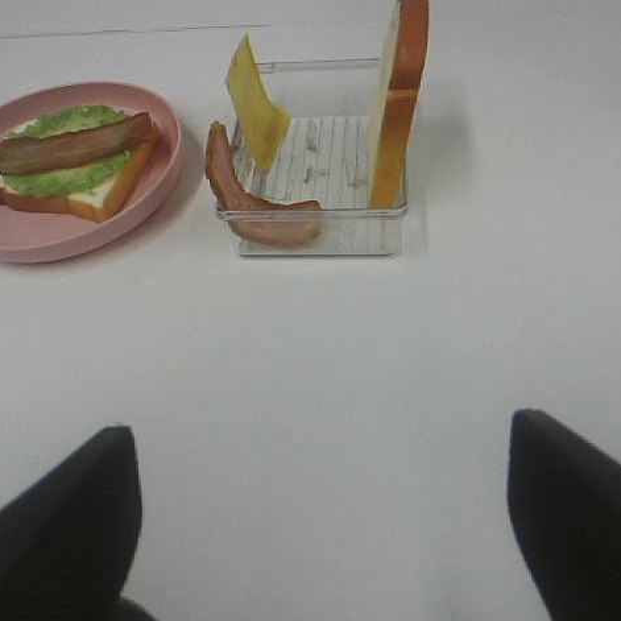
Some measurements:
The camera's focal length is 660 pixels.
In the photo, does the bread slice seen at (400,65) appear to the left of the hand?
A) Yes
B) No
B)

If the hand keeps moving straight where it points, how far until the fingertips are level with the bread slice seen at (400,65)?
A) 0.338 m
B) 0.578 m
A)

